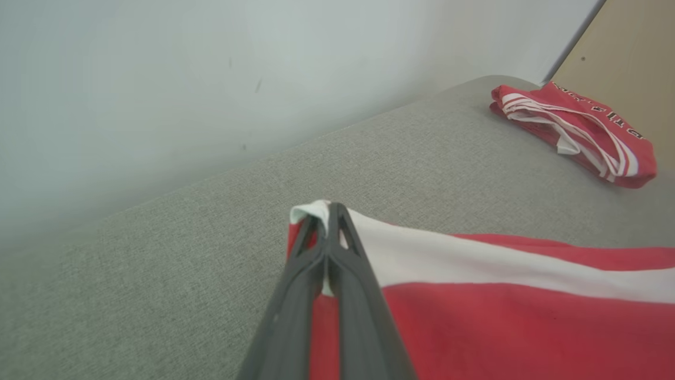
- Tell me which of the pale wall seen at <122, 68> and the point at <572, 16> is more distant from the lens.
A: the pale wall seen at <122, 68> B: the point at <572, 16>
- B
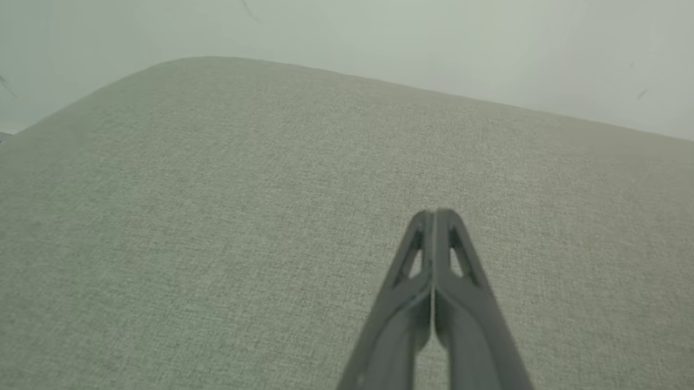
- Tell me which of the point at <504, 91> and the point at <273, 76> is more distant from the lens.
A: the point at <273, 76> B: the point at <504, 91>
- B
